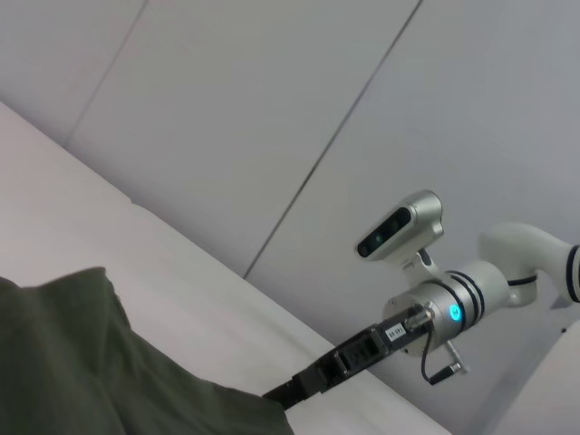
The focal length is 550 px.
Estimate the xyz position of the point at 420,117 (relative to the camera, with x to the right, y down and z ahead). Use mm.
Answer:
(203, -156, 829)

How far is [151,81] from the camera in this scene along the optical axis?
36.42 inches

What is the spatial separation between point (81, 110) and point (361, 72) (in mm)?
480

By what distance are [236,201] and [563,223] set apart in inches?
19.10

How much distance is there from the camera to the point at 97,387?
0.880ft

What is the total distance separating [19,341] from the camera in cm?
26.1

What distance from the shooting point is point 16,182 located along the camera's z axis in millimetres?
639

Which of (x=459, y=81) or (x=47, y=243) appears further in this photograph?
(x=459, y=81)

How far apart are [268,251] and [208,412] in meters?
0.551

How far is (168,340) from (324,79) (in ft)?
1.700

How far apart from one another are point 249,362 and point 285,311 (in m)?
0.261

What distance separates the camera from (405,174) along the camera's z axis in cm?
83.5

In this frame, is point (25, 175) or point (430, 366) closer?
point (25, 175)

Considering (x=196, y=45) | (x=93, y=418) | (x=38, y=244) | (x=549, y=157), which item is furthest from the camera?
(x=196, y=45)

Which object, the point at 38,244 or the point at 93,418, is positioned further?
the point at 38,244

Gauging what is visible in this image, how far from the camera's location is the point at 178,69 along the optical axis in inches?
35.99

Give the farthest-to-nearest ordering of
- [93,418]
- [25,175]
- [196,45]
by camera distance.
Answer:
[196,45], [25,175], [93,418]

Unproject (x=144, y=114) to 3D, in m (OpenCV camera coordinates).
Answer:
(-0.234, -0.179, 0.929)

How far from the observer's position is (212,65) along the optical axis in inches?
35.46

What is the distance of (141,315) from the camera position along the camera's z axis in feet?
1.667

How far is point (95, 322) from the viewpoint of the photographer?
1.018 ft

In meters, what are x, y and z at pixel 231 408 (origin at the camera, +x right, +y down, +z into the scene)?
(-0.033, 0.119, 0.352)

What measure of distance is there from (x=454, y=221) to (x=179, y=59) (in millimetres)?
509
